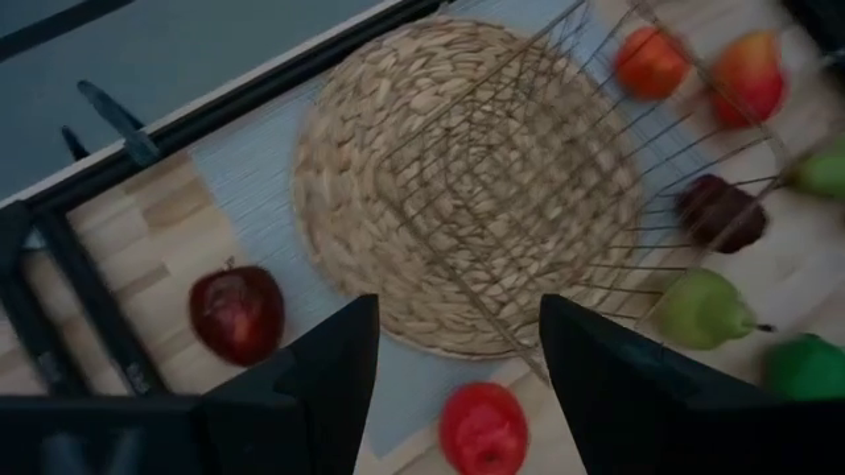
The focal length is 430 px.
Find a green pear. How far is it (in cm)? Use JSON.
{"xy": [703, 312], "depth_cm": 39.6}
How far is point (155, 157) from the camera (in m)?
0.410
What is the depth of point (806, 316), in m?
0.479
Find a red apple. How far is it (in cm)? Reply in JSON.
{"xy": [235, 302], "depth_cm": 34.4}
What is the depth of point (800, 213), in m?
0.501
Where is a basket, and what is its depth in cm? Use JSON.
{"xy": [491, 177], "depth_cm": 45.4}
